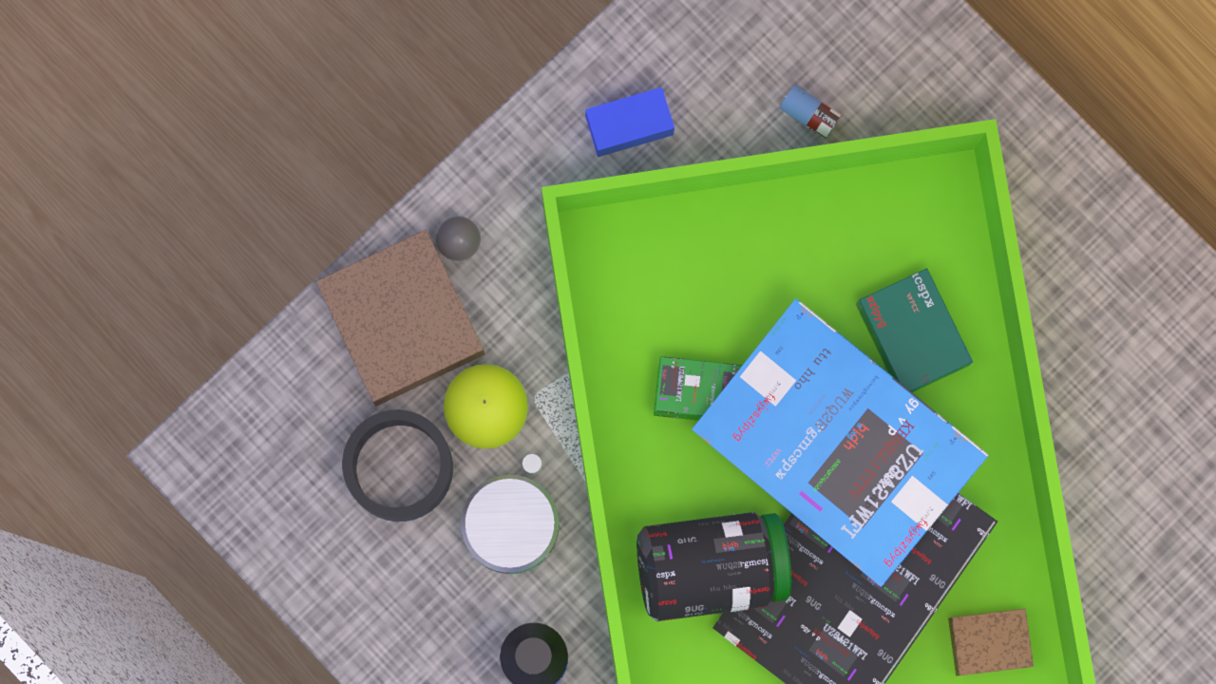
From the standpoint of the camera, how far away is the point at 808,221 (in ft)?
8.173

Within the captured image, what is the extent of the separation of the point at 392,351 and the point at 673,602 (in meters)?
0.335

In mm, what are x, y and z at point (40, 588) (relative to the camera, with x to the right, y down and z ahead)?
(-460, 200, 2264)

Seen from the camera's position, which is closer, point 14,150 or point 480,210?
point 480,210

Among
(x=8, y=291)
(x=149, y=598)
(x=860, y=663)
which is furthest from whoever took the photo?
(x=8, y=291)

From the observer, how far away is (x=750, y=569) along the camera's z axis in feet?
7.667

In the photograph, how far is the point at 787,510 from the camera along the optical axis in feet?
8.059

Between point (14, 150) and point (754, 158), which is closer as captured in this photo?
point (754, 158)

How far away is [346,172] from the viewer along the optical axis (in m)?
3.221

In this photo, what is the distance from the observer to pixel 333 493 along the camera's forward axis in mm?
2457

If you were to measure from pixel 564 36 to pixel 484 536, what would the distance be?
3.217 ft

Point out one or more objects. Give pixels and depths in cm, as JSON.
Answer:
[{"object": "box", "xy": [914, 332], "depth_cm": 244.8}]

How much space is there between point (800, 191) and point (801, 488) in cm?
28.0

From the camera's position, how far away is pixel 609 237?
2.487 meters

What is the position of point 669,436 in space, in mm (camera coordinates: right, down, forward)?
(54, 83, 2464)

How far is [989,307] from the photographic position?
8.146 ft

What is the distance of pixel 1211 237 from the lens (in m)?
2.763

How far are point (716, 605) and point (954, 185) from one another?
0.447 m
